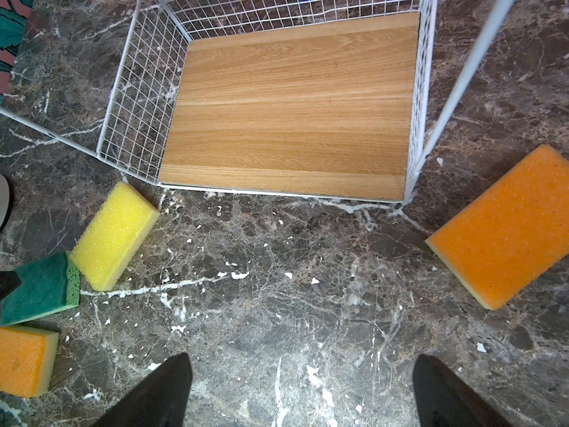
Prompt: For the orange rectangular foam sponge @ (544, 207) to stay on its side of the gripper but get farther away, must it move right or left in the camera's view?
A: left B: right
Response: B

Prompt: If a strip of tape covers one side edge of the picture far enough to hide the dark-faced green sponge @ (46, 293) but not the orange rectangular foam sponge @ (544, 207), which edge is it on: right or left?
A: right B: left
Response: B

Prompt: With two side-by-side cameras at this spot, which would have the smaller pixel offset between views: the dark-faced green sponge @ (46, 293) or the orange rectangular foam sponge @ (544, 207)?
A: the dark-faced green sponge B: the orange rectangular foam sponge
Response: A

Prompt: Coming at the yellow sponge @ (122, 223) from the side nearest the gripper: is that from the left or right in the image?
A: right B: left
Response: A

